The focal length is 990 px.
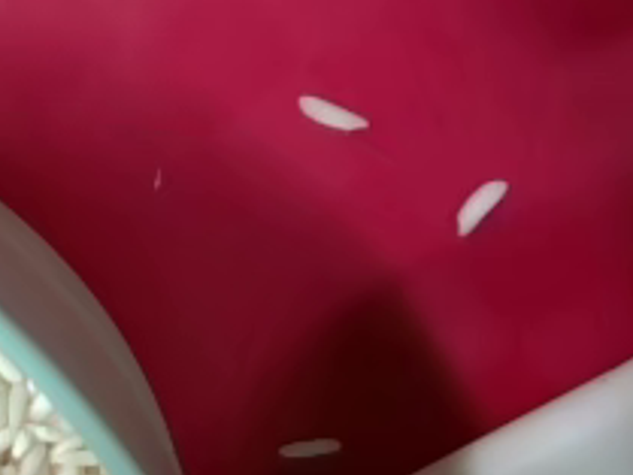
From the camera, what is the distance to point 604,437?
9.9 cm

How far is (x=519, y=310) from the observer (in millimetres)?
104

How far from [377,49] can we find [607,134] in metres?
0.02

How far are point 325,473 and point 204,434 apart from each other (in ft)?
0.05

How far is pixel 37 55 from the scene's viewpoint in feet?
0.32

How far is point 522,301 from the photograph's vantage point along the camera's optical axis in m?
0.10

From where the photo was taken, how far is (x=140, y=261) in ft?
0.33

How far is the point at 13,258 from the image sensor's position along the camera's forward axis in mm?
85

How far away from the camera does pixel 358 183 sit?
100 mm

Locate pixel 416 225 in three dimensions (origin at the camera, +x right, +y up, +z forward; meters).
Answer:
(0.010, 0.001, 0.101)

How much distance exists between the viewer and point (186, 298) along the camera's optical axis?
0.10 meters

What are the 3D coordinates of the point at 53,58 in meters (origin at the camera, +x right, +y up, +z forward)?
(-0.026, 0.018, 0.096)

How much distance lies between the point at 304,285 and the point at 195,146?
0.060 ft

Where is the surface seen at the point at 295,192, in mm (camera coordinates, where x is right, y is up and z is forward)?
(-2, 4, 100)

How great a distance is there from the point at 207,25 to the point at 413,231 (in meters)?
0.03

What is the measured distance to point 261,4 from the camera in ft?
0.31

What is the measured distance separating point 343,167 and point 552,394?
1.30 inches
